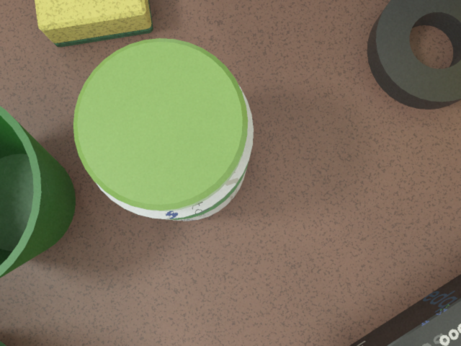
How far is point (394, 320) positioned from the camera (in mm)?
282

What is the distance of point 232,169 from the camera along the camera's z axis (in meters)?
0.184

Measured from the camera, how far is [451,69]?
283 mm

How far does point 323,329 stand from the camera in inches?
11.32

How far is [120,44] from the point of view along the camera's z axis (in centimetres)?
30.4

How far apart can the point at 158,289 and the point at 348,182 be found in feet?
0.402

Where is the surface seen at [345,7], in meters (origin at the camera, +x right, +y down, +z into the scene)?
(0.068, -0.097, 0.306)

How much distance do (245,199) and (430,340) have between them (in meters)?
0.118

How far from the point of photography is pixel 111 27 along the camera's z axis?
0.942 ft

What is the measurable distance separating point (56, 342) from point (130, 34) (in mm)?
178

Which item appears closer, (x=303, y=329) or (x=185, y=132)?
(x=185, y=132)

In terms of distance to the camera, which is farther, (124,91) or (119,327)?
(119,327)

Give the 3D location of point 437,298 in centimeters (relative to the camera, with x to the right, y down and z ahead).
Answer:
(10.9, 6.6, 27.5)

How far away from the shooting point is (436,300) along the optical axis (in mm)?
274

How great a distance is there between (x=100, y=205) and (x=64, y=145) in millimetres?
40

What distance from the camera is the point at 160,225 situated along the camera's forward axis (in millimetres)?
293

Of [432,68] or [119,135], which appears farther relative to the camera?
[432,68]
